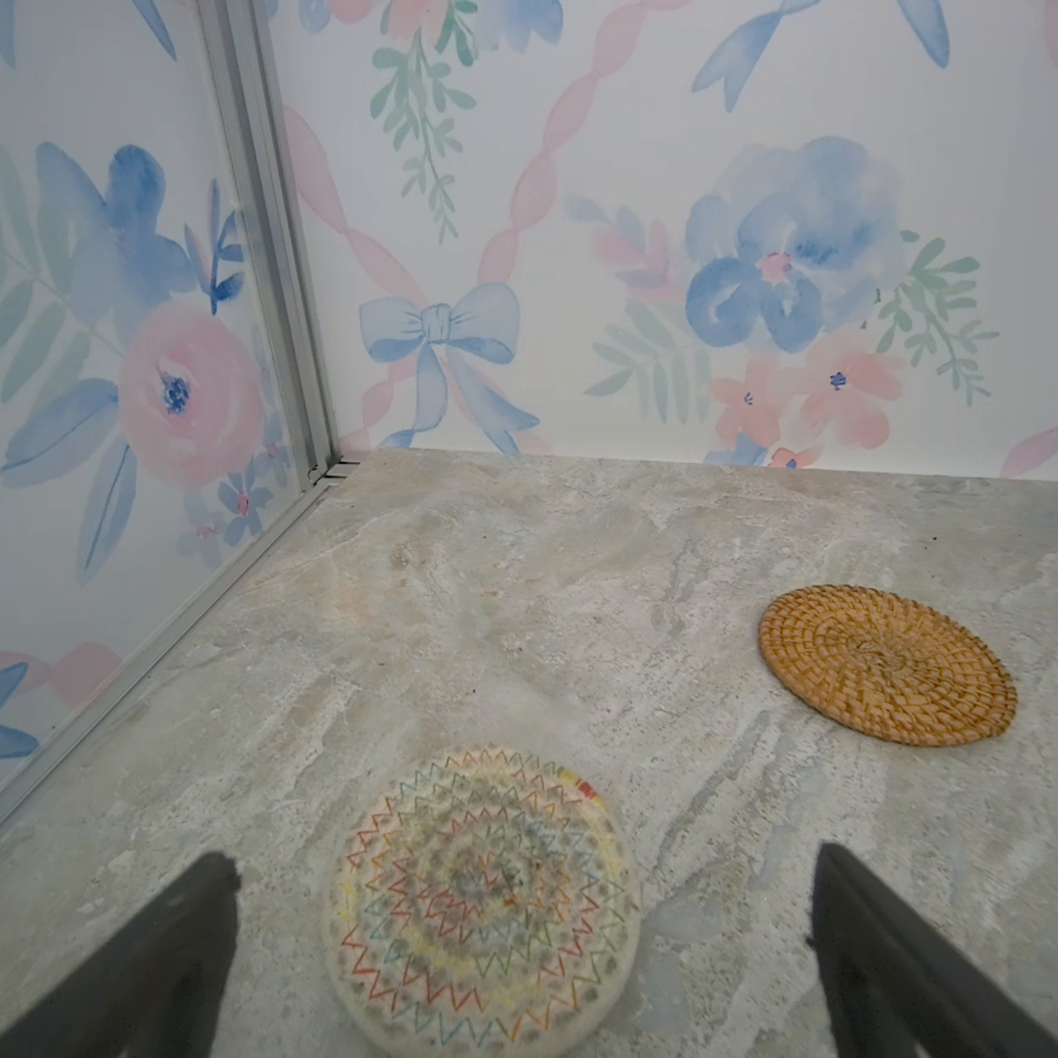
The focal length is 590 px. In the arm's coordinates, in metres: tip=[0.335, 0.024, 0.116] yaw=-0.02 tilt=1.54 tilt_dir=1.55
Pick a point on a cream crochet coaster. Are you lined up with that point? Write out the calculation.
Cream crochet coaster: pixel (482, 907)
Spot straight below the gripper: below the picture
Gap right in the picture ~ -0.012 m
Gap up in the picture ~ 0.061 m
Picture right, in the arm's axes = (cos(yaw), sin(yaw)) = (cos(-0.02), sin(-0.02)) = (1.000, -0.020)
Picture up, in the arm's axes = (-sin(yaw), cos(yaw)) = (0.020, 1.000)
Move = gap right * picture right + gap up * picture up = -0.012 * (1.000, -0.020) + 0.061 * (0.020, 1.000) = (-0.011, 0.061) m
Goal = tip + move = (0.335, 0.024) + (-0.011, 0.061) = (0.324, 0.085) m
Length of the move = sqrt((-0.011)**2 + 0.061**2) = 0.062 m
Lined up (within 0.02 m)? 0.062 >= 0.02, so no
